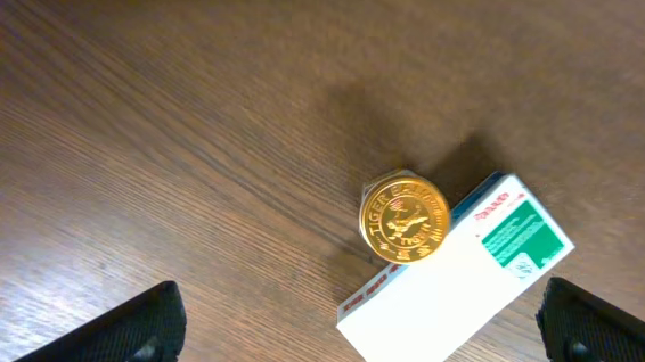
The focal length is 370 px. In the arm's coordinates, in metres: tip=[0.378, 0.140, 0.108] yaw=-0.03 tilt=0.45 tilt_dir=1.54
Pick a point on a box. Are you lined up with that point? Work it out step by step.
Box: pixel (429, 301)
Spot straight below the gripper: (363, 243)
Gap right in the image ≈ 0.033 m
Gap up in the image ≈ -0.034 m
Image right, in the arm's axes = (cos(yaw), sin(yaw)) = (cos(-0.03), sin(-0.03)) = (1.000, -0.030)
Image up, in the arm's axes = (-sin(yaw), cos(yaw)) = (0.030, 1.000)
Move = gap right × image right + gap up × image up = 0.033 × (1.000, -0.030) + (-0.034) × (0.030, 1.000) = (0.032, -0.035) m
New position = tip + move = (0.378, 0.140) + (0.032, -0.035) = (0.410, 0.105) m
Distance to move = √(0.032² + (-0.035)²) = 0.047 m
Lined up (within 0.02 m)? 0.047 ≥ 0.02, so no
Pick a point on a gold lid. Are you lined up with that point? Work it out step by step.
Gold lid: pixel (403, 212)
Spot straight below the gripper: (363, 243)
Gap right in the image ≈ 0.018 m
Gap up in the image ≈ 0.015 m
Image right, in the arm's axes = (cos(yaw), sin(yaw)) = (cos(-0.03), sin(-0.03)) = (1.000, -0.030)
Image up, in the arm's axes = (-sin(yaw), cos(yaw)) = (0.030, 1.000)
Move = gap right × image right + gap up × image up = 0.018 × (1.000, -0.030) + 0.015 × (0.030, 1.000) = (0.018, 0.014) m
New position = tip + move = (0.378, 0.140) + (0.018, 0.014) = (0.396, 0.154) m
Distance to move = √(0.018² + 0.014²) = 0.023 m
Lined up (within 0.02 m)? 0.023 ≥ 0.02, so no
